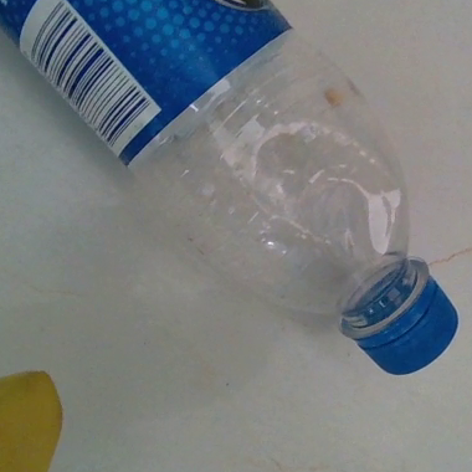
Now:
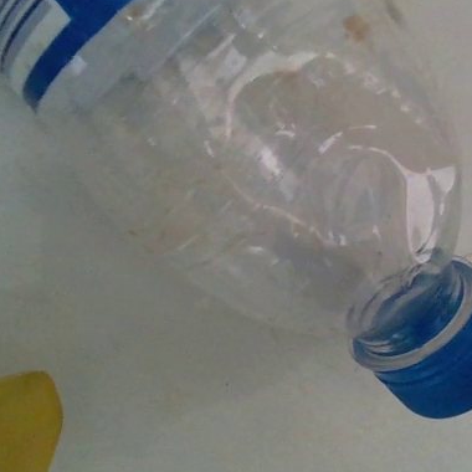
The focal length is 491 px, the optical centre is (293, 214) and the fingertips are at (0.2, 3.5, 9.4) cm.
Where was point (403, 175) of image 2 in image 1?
[365, 196]
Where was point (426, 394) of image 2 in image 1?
[393, 353]
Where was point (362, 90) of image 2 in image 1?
[334, 143]
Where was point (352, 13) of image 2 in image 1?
[328, 95]
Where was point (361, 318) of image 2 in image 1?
[345, 300]
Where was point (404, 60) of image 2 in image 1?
[361, 123]
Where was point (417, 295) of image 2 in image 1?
[383, 281]
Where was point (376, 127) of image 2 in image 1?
[346, 165]
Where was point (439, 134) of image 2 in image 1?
[387, 168]
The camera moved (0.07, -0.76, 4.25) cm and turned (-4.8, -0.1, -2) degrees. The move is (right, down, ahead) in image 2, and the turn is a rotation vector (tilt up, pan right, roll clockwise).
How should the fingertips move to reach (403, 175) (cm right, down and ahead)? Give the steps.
Same point in image 1: (365, 196)
Lens distortion: small
Without the rotation = (365, 196) rotated by (4.8, 0.1, 2) degrees = (368, 157)
Shift in x = 368 - 403 = -35 px
Pixels from centre = 368 - 293 = 75 px
Depth = (focal length · move right - pixels from centre · move ahead) / shift = (491 · 0.07 - 75 · 4.25) / (-35) = (34.37 - 318.75) / (-35) = -284.38 / (-35) = 8.1 cm
Right of the camera = (x - centre x) · depth / focal length = (403 - 293) · 8.1 / 491 = 1.8 cm
Down from the camera = (y - centre y) · depth / focal length = (175 - 214) · 8.1 / 491 = -0.6 cm
Offset = (right, down, depth) - fingertips = (1.8, -0.6, 8.1) - (0.2, 3.5, 9.4) = (1.6, -4.1, -1.3) cm
Between the fingers? no
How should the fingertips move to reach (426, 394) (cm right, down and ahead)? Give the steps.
Same point in image 1: (393, 353)
Lens distortion: small
Without the rotation = (393, 353) rotated by (4.8, 0.1, 2) degrees = (388, 313)
Shift in y = 313 - 394 = -81 px
Pixels from centre = 313 - 214 = 99 px
Depth = (focal length · move down - pixels from centre · move ahead) / shift = (491 · (-0.76) - 99 · 4.25) / (-81) = (-373.16 - 420.75) / (-81) = -793.91 / (-81) = 9.8 cm
Right of the camera = (x - centre x) · depth / focal length = (426 - 293) · 9.8 / 491 = 2.7 cm
Down from the camera = (y - centre y) · depth / focal length = (394 - 214) · 9.8 / 491 = 3.6 cm
Offset = (right, down, depth) - fingertips = (2.7, 3.6, 9.8) - (0.2, 3.5, 9.4) = (2.5, 0.1, 0.4) cm
Between the fingers? maybe
